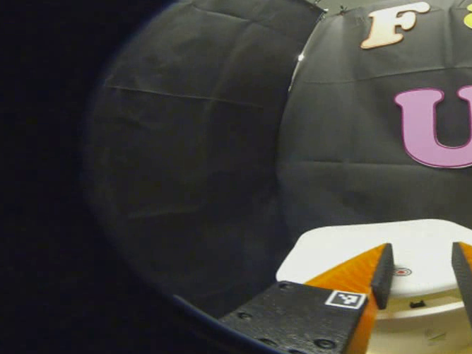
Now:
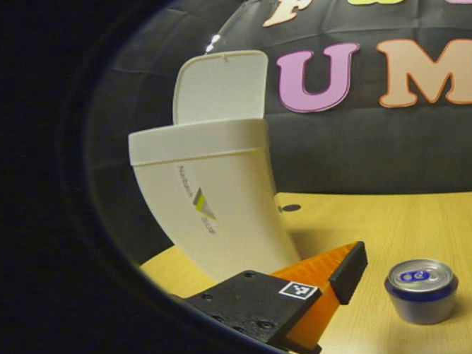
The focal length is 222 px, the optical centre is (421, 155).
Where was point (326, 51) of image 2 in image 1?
[461, 93]
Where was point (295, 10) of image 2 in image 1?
[398, 30]
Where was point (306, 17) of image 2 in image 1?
[418, 41]
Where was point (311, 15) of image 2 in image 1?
[426, 40]
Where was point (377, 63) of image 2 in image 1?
out of view
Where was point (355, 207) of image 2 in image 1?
out of view
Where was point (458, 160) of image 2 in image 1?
out of view
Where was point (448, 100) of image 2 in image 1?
out of view
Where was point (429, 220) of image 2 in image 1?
out of view
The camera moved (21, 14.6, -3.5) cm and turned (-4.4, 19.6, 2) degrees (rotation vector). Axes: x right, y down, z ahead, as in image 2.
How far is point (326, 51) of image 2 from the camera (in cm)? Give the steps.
Match in image 1: (461, 93)
Lens distortion: too large to triangulate
Depth by eye ≈ 60.8 cm
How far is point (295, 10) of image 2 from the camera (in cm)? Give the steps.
Match in image 1: (398, 30)
Lens distortion: too large to triangulate
Depth by eye ≈ 61.8 cm
